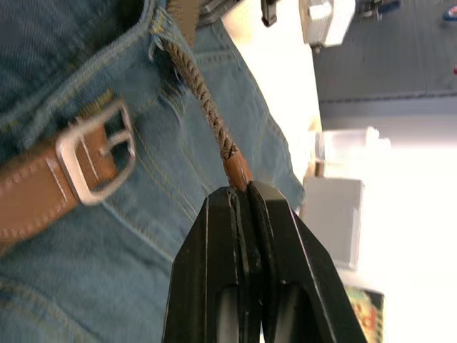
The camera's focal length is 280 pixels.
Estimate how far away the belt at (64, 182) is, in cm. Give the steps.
Real size: about 2.8 cm
Endpoints: (43, 142), (77, 205)
Apparent size = sqrt((77 - 43)^2 + (205 - 142)^2) = 72 px
Depth = focal length * real size / apparent size = 280 * 2.8 / 72 = 10.9 cm
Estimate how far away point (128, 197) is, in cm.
17.5
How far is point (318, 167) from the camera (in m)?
0.682
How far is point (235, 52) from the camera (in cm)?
30.3
